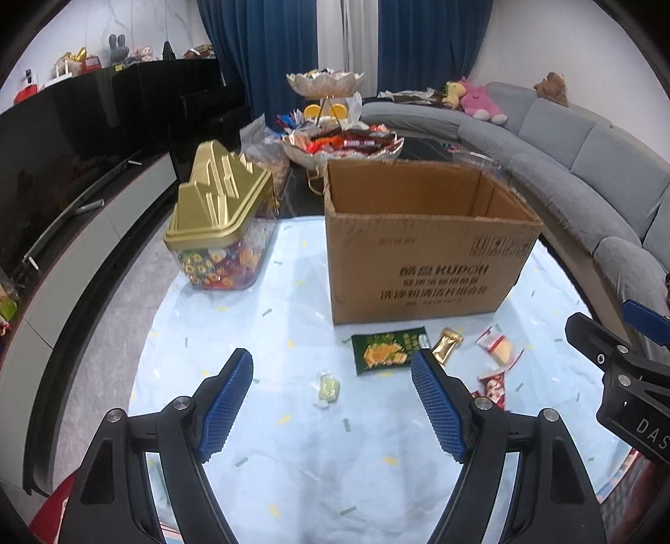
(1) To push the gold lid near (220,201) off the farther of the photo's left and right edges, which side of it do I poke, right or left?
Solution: left
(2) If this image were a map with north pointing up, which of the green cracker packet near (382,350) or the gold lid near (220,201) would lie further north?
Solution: the gold lid
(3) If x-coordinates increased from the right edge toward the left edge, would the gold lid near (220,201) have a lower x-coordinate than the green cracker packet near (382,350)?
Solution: no
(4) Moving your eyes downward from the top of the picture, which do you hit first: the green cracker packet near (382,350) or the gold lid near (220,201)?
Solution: the gold lid
